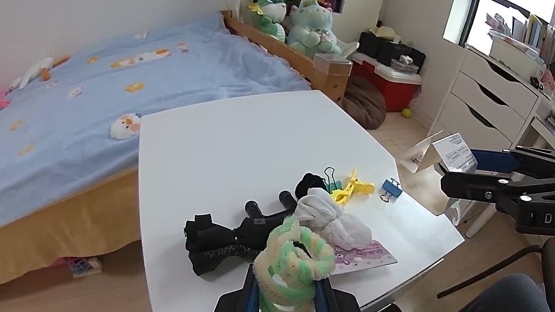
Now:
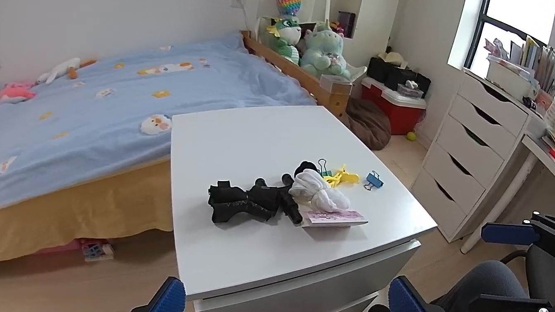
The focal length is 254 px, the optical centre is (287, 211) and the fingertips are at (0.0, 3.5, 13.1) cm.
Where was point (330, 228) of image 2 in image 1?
[349, 273]
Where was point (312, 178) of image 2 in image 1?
[321, 202]
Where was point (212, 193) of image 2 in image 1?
[189, 235]
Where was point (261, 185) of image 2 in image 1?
[254, 214]
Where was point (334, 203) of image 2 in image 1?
[352, 239]
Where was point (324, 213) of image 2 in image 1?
[340, 251]
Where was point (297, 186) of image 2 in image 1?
[302, 215]
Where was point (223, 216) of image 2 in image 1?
[207, 268]
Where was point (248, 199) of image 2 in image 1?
[237, 242]
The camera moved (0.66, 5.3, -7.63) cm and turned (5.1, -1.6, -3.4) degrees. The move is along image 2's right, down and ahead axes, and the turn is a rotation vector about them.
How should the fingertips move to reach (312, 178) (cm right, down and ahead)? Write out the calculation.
Same point in image 1: (321, 202)
Lens distortion: small
With the camera's turn undone = (321, 202) rotated by (-5.1, 1.6, 3.4) degrees = (328, 227)
Parallax in y = 227 - 178 = 49 px
Pixels from centre = 227 - 211 = 16 px
Depth = (focal length × move down - pixels from centre × move ahead) / parallax = (254 × 5.3 - 16 × (-7.63)) / 49 = (1346.2 - (-122.08)) / 49 = 1468.28 / 49 = 30.0 cm
Right of the camera = (x - centre x) × depth / focal length = (312 - 287) × 30.0 / 254 = 3.0 cm
Down from the camera = (y - centre y) × depth / focal length = (178 - 211) × 30.0 / 254 = -3.9 cm
From the fingertips = (right, down, depth) - fingertips = (3.0, -3.9, 30.0) - (0.0, 3.5, 13.1) = (3.0, -7.4, 16.9) cm
Between the fingers? no
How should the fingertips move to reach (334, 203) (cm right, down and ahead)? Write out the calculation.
Same point in image 1: (352, 239)
Lens distortion: small
With the camera's turn undone = (352, 239) rotated by (-5.1, 1.6, 3.4) degrees = (358, 267)
Parallax in y = 267 - 203 = 64 px
Pixels from centre = 267 - 211 = 56 px
Depth = (focal length × move down - pixels from centre × move ahead) / parallax = (254 × 5.3 - 56 × (-7.63)) / 64 = (1346.2 - (-427.28)) / 64 = 1773.48 / 64 = 27.7 cm
Right of the camera = (x - centre x) × depth / focal length = (334 - 287) × 27.7 / 254 = 5.1 cm
Down from the camera = (y - centre y) × depth / focal length = (203 - 211) × 27.7 / 254 = -0.9 cm
From the fingertips = (right, down, depth) - fingertips = (5.1, -0.9, 27.7) - (0.0, 3.5, 13.1) = (5.1, -4.4, 14.6) cm
Between the fingers? no
